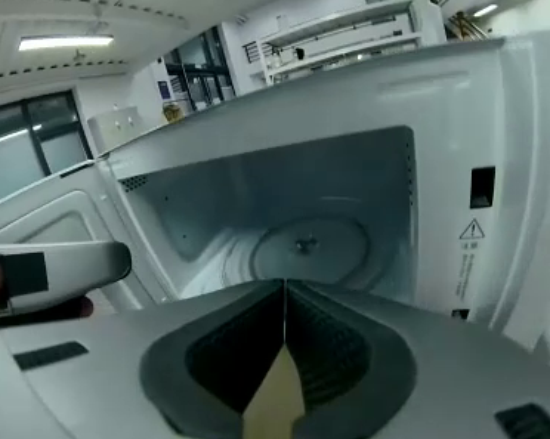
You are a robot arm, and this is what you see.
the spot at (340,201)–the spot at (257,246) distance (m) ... 0.153
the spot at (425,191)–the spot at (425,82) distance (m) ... 0.048
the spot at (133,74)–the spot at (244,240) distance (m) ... 5.452
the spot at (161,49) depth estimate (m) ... 3.097
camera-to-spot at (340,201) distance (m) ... 0.361
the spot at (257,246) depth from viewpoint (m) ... 0.364
